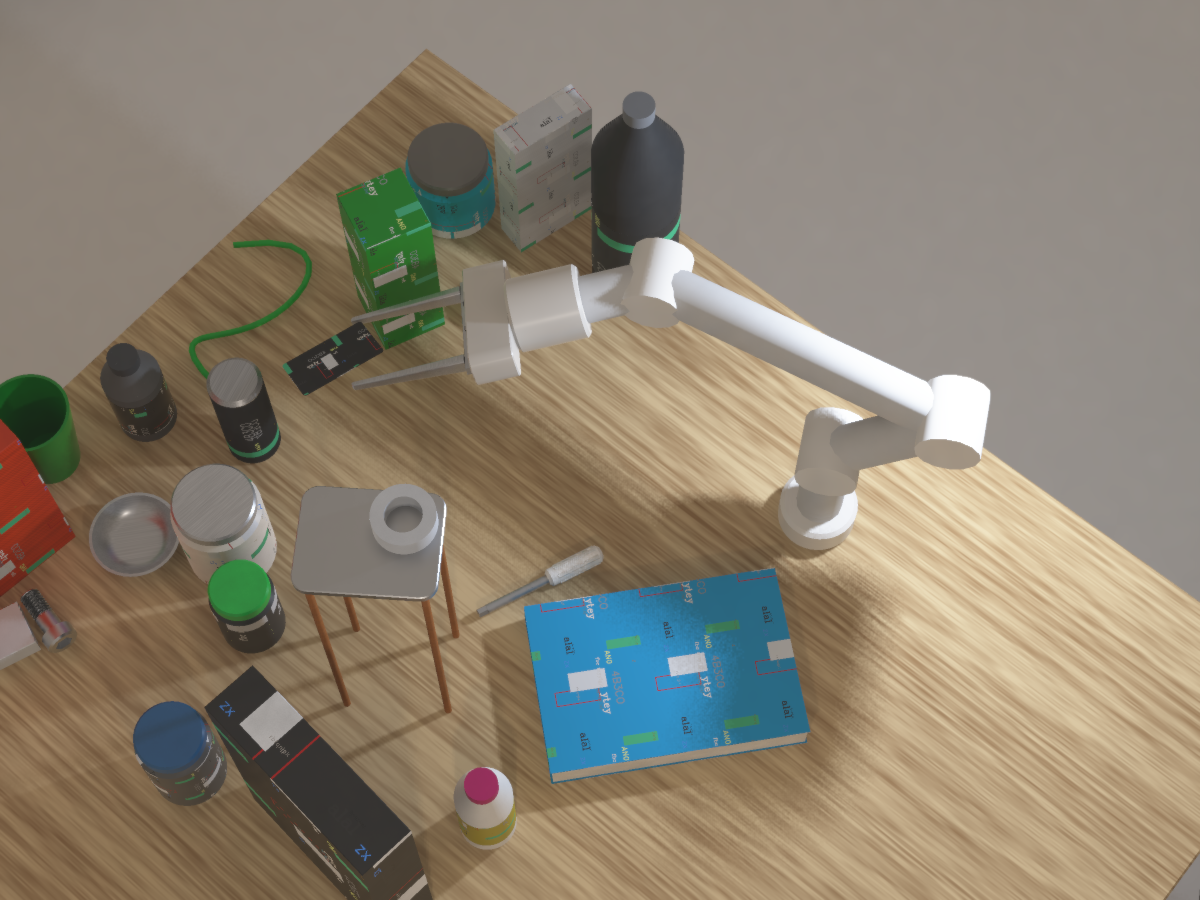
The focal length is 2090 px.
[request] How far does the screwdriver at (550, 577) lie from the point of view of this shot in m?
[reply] Estimated at 2.01 meters.
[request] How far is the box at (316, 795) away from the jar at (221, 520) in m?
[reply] Roughly 0.36 meters.
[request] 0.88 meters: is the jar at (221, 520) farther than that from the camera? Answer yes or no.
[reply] yes
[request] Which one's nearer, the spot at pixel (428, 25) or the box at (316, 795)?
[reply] The box at (316, 795), I think.
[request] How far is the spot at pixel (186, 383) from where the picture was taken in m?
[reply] Looks like 2.12 meters.
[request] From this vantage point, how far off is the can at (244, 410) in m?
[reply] Estimated at 1.97 meters.
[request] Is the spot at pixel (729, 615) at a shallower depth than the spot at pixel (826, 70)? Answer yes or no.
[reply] yes
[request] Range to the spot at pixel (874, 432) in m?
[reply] Approximately 1.86 meters.
